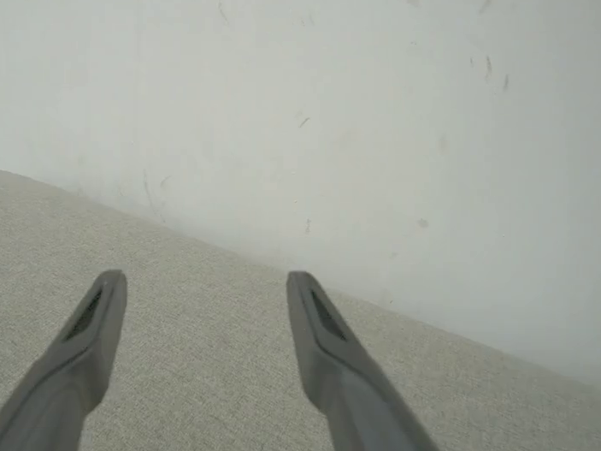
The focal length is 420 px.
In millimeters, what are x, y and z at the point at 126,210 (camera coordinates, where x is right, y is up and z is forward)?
(-282, 23, 648)

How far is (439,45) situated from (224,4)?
0.228 m

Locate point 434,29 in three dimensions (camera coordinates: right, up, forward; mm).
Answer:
(116, 174, 405)

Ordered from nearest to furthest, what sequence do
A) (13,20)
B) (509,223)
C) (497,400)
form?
(497,400) < (509,223) < (13,20)

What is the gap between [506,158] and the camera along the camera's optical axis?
1.418 ft

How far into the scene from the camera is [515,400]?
0.340 metres

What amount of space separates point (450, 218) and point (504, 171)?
6.6 cm

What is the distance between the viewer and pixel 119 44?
0.530 metres

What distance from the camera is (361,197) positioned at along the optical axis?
499mm

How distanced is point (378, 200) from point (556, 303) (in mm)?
197

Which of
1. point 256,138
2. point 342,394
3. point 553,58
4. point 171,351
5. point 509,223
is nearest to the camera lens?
point 342,394

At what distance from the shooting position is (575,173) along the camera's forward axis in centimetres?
41.8

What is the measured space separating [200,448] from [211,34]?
1.416 ft

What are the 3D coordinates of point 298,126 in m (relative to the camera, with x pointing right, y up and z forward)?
(-0.004, 0.112, 0.489)

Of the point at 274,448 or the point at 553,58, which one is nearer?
the point at 274,448

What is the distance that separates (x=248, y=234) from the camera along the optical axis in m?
0.576

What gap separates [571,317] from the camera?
0.471 metres

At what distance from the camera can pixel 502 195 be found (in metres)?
0.447

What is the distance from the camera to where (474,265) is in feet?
1.589

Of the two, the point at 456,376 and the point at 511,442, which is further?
the point at 456,376

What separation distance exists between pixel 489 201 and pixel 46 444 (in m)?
0.454

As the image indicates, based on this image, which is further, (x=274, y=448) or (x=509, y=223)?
(x=509, y=223)

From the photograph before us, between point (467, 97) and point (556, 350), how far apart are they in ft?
0.912
